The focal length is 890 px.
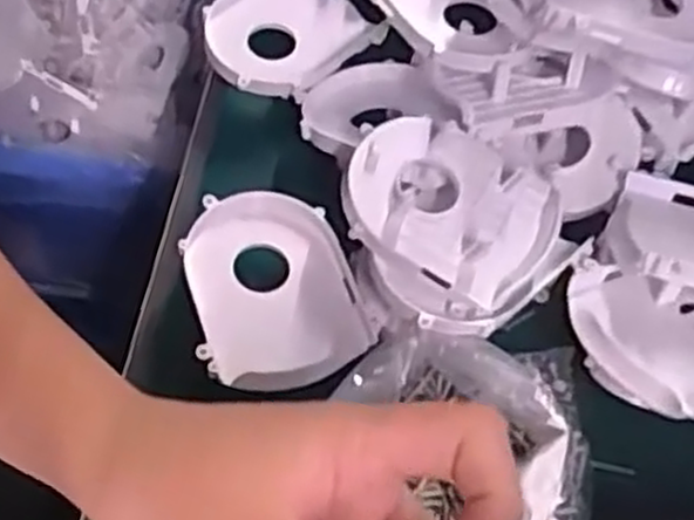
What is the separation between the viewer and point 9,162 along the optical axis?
1.891ft

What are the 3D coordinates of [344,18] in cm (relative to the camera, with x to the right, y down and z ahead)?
(-0.3, -12.2, 46.7)

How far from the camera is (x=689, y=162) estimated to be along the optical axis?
421mm

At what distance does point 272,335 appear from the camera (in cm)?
35.7

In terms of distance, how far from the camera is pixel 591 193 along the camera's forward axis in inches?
16.40

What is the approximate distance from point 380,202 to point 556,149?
0.350 ft

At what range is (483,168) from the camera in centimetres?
38.3

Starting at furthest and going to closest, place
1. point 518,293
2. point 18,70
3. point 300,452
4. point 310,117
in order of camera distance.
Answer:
1. point 18,70
2. point 310,117
3. point 518,293
4. point 300,452

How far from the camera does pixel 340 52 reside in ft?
1.44

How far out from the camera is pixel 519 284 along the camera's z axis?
0.37m

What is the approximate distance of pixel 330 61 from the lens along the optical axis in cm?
43.6

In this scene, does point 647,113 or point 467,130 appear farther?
point 647,113

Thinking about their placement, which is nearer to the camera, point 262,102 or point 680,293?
point 680,293

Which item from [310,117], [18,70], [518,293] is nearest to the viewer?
[518,293]

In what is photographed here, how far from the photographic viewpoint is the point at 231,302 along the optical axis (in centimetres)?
36.6

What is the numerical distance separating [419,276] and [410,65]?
12.1 cm

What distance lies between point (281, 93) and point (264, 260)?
0.293 ft

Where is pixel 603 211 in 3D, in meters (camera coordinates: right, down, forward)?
(0.107, -0.020, 0.417)

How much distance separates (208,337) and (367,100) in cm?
14.3

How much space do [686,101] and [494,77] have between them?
3.23 inches

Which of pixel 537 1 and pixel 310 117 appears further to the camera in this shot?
pixel 310 117

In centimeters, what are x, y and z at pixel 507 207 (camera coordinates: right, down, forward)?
(6.1, -2.0, 37.9)

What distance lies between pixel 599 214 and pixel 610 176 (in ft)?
0.06
